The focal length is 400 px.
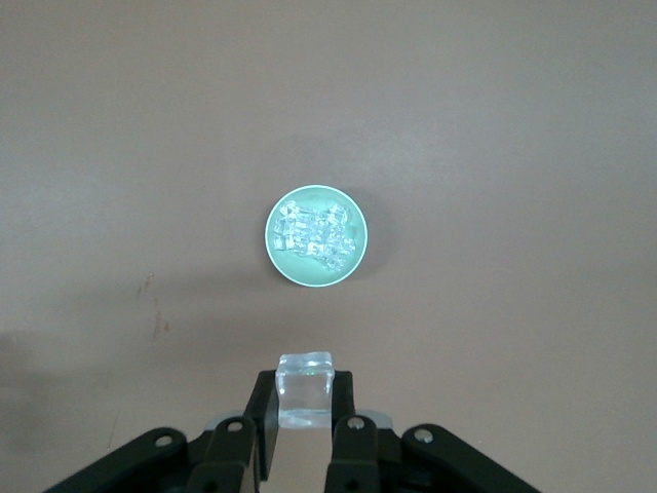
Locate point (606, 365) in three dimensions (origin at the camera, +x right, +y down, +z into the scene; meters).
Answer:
(0.421, 0.179, 0.602)

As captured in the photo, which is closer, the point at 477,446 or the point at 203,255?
the point at 203,255

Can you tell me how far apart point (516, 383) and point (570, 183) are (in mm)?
309

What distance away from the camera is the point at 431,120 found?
1.833 feet

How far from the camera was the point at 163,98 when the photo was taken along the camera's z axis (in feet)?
1.809

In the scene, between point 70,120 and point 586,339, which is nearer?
point 70,120

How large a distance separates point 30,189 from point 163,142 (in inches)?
8.10

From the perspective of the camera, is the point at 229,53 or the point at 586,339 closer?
the point at 229,53

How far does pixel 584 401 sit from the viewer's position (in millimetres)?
608

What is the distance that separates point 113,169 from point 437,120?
46.6cm

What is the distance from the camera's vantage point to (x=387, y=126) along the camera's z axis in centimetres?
55.9

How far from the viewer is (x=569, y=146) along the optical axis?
564mm

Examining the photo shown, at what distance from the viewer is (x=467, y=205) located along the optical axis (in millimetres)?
573

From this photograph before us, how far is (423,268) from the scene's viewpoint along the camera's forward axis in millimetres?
582

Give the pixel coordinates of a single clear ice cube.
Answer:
(305, 390)

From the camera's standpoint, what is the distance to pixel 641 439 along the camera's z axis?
2.021ft

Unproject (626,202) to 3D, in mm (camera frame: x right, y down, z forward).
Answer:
(431, -66, 574)

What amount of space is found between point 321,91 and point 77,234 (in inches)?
16.03
